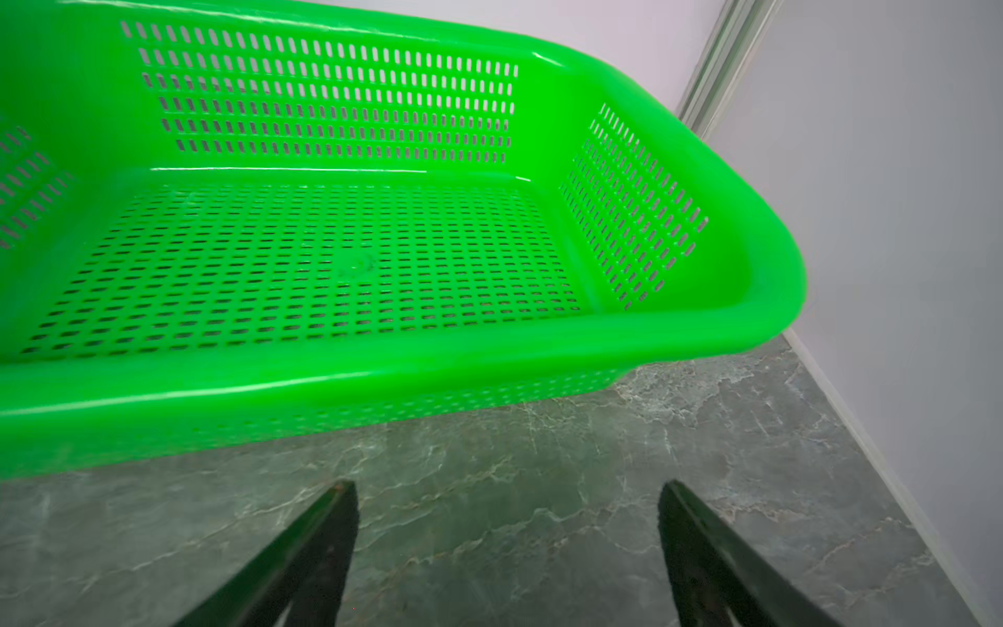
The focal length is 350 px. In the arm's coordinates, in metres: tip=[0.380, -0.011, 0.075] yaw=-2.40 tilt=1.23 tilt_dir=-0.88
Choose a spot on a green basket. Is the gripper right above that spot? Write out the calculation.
Green basket: pixel (380, 374)
Going straight down, the gripper lands at: (486, 557)
Offset right in the picture ≈ -0.034 m
Offset up in the picture ≈ 0.016 m
Picture right, in the arm's axes = (cos(yaw), sin(yaw)) = (cos(-2.40), sin(-2.40)) = (-0.737, -0.675)
Picture up, in the arm's axes = (-sin(yaw), cos(yaw)) = (0.675, -0.737)
Move = offset right * picture right + offset up * picture up = -0.034 * (-0.737, -0.675) + 0.016 * (0.675, -0.737) = (0.036, 0.011) m
Goal = tip + move = (0.380, -0.011) + (0.036, 0.011) = (0.416, 0.000) m
Distance to move = sqrt(0.036^2 + 0.011^2) = 0.038 m
Lined up (within 0.02 m)? 0.038 >= 0.02, so no
